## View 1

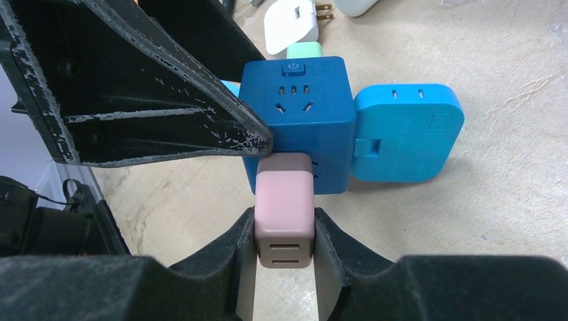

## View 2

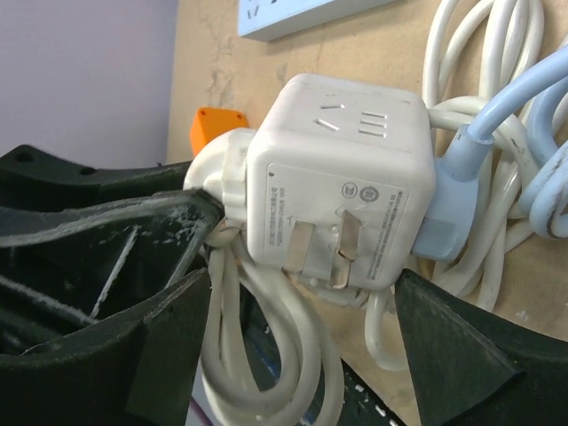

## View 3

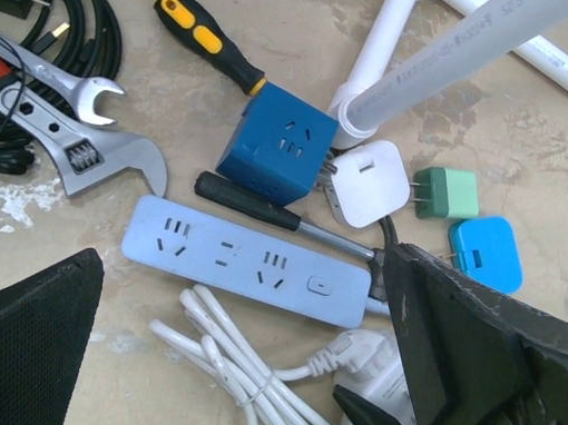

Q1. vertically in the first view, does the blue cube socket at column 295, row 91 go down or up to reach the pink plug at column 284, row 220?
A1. Down

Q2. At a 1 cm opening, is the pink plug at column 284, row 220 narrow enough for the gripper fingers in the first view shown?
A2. No

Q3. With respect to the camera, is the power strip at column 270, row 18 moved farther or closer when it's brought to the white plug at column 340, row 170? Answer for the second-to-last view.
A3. Closer

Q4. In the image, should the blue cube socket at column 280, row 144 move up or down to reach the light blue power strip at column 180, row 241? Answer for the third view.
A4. Down

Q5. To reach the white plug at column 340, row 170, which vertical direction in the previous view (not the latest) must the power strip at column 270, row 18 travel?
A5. Down

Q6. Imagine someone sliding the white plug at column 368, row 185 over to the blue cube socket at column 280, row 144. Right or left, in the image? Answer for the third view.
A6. Left

